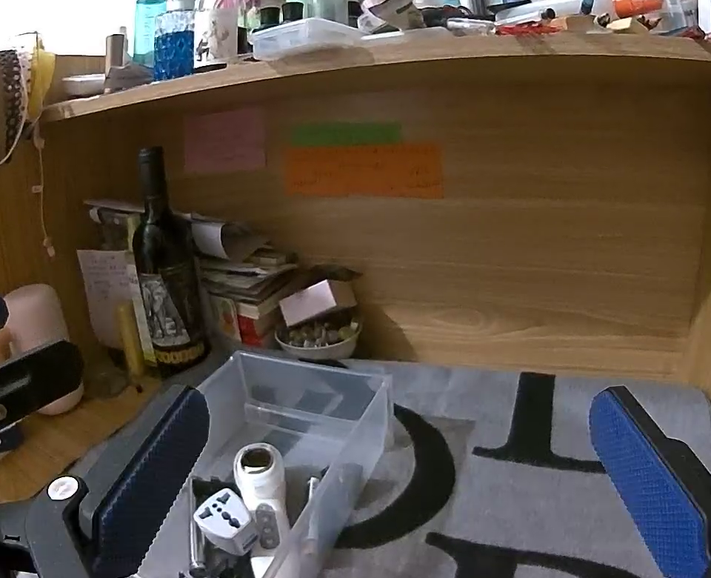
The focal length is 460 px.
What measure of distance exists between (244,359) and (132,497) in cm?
37.8

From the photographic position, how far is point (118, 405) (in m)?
0.505

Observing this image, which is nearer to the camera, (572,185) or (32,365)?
(32,365)

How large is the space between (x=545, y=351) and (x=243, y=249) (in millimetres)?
414

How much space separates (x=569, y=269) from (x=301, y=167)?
360 millimetres

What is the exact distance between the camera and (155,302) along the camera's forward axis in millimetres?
480

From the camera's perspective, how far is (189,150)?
636 millimetres

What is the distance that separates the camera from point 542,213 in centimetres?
48.7

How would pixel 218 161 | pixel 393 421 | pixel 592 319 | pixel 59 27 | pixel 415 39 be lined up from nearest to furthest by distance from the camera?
pixel 415 39 < pixel 393 421 < pixel 592 319 < pixel 218 161 < pixel 59 27

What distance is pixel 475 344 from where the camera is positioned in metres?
0.570

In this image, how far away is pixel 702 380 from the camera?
0.386 metres

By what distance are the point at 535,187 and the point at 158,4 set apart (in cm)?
52.3

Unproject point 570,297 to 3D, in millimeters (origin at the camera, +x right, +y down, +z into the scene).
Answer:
(256, 12, 505)

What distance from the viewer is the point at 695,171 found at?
39.5cm

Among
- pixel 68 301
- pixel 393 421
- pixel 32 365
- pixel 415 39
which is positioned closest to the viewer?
pixel 32 365

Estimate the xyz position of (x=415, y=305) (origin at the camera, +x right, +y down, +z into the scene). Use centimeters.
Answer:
(7.7, 2.2, 58.4)

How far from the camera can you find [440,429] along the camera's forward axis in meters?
0.434

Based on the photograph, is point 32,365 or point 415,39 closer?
point 32,365

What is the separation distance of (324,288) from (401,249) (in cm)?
10.9

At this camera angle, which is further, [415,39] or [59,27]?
[59,27]

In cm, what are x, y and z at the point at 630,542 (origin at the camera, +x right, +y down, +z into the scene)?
(20.0, 19.5, 25.9)

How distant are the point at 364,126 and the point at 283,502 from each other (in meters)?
0.421

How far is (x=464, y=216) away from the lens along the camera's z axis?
524 mm
